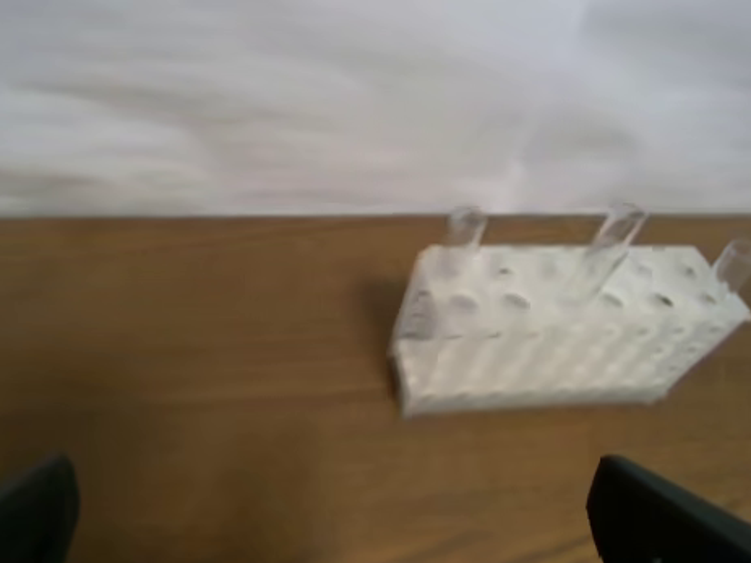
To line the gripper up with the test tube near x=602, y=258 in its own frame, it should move 15.3 centimetres to the right and 4.2 centimetres down.
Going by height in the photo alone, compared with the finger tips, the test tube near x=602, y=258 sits higher.
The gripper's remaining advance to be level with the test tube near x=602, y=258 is 21.6 centimetres.
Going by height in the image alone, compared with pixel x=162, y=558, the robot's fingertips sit higher.
